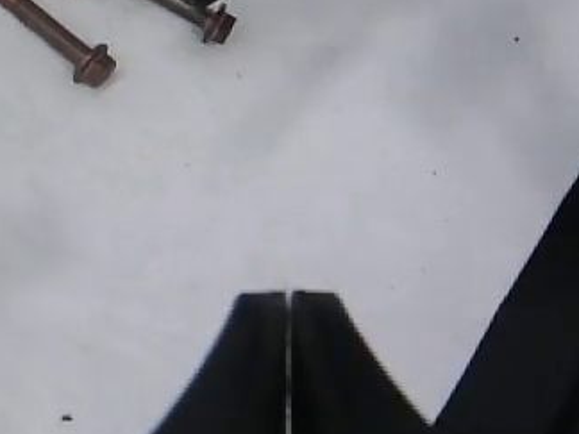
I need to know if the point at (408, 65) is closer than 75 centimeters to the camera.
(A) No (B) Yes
B
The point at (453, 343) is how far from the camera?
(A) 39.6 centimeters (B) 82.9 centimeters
A
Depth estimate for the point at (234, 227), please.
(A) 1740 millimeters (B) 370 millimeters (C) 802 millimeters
B
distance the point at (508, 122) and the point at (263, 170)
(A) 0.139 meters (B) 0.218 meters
A
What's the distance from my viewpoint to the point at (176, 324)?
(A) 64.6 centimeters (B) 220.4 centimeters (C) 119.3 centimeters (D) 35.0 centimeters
D
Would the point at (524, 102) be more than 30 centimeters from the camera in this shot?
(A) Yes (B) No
A
